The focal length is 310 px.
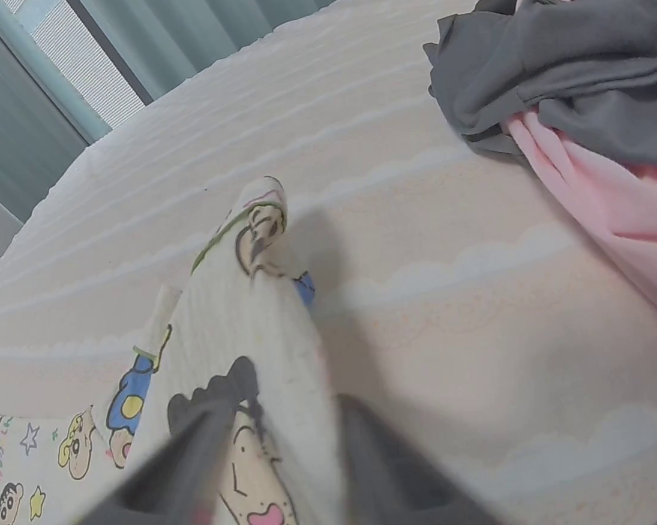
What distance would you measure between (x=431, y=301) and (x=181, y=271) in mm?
159

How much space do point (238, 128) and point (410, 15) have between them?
30.3cm

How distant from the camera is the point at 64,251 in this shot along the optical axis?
0.336 metres

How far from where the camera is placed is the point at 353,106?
248 mm

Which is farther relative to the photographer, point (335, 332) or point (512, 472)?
point (335, 332)

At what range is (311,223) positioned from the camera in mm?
177

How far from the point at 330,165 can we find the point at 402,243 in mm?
89

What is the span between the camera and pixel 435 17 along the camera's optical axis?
328 mm

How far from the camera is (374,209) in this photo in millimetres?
165

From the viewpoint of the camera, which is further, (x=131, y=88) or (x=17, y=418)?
(x=131, y=88)

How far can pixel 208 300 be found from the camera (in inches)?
3.80

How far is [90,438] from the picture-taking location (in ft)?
0.430

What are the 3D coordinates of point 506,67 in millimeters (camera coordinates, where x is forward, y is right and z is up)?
(118, 85, 86)

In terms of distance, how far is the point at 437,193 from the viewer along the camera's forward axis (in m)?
0.156

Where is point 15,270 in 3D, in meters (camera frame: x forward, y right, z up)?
(0.420, -0.612, -0.028)

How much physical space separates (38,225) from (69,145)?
1.266m

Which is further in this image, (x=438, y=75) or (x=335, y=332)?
(x=438, y=75)

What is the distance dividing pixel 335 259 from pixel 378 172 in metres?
0.065

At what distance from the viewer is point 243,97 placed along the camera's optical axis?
1.326 feet

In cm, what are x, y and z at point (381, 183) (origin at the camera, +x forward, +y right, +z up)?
(17.6, 3.1, 4.5)

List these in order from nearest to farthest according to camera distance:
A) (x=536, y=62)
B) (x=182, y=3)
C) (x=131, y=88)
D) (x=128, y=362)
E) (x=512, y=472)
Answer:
(x=512, y=472) → (x=536, y=62) → (x=128, y=362) → (x=182, y=3) → (x=131, y=88)

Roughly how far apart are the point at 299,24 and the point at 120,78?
1150 millimetres

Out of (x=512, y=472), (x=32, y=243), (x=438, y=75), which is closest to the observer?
(x=512, y=472)
